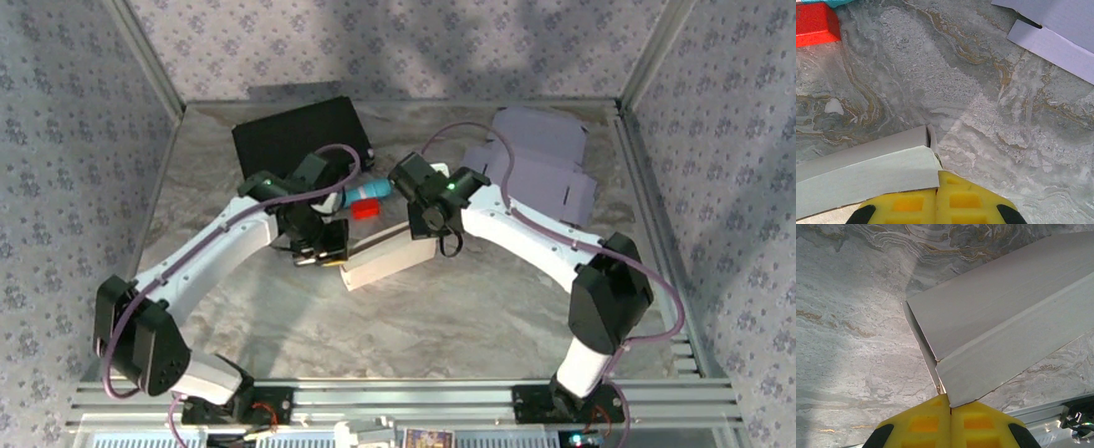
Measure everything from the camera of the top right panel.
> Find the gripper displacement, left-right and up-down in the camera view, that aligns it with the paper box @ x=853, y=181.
Left 33 mm, up 13 mm
